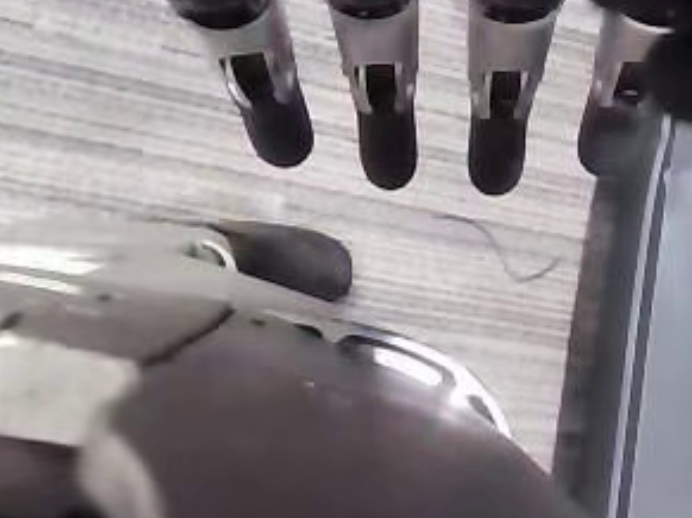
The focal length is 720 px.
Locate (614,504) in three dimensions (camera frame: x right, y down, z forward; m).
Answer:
(0.184, 0.169, 0.460)

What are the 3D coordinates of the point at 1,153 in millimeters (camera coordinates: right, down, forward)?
(-248, -74, 599)

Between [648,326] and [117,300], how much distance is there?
1.409 ft

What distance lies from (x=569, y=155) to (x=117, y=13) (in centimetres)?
38.1

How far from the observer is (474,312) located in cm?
61.0

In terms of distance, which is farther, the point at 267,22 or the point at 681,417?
the point at 681,417

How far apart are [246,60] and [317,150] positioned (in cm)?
46.0

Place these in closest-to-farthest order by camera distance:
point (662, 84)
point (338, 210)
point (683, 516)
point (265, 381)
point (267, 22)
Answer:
point (662, 84) < point (265, 381) < point (267, 22) < point (683, 516) < point (338, 210)

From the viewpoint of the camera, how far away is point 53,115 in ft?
1.988

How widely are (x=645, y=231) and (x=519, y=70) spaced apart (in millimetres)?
378

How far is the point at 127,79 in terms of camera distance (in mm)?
614

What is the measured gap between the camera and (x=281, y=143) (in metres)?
0.197

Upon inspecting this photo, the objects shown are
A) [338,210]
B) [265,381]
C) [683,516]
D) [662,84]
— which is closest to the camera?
[662,84]

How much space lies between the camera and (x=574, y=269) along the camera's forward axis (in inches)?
24.55

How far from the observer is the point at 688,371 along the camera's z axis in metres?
0.480

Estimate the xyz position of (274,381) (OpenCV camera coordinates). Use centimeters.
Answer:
(-0.9, 1.6, 9.6)

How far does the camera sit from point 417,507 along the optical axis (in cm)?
6.6

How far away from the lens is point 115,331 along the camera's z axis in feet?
0.351

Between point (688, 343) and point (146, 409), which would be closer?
point (146, 409)

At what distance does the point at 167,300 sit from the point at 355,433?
60mm

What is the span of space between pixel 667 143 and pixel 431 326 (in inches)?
9.25

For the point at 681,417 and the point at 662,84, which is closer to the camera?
the point at 662,84

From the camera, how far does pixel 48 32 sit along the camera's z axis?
0.615 m
